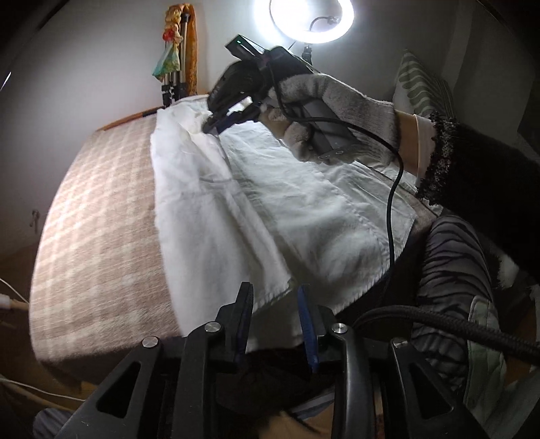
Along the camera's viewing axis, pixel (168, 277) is 0.166 m out.
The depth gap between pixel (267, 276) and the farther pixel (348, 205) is 0.086 m.
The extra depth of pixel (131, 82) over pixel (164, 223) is 0.187 m.
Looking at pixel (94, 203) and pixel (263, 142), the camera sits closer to pixel (94, 203).
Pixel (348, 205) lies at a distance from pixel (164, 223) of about 0.219 m.
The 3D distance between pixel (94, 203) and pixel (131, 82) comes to 0.446 m.
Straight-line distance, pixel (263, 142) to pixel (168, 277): 0.267 m.
